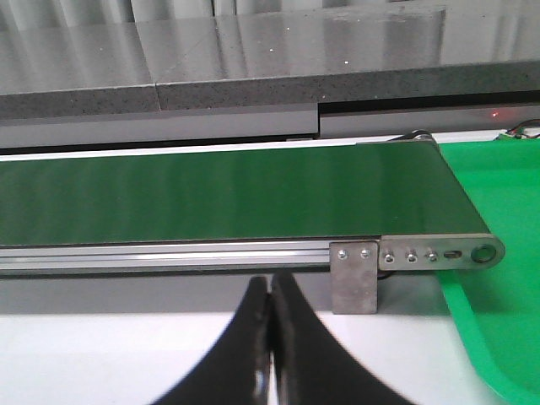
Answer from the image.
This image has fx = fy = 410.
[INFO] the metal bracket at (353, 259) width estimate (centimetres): 3.2
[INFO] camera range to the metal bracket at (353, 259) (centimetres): 28.9
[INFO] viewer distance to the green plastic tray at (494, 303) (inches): 12.0
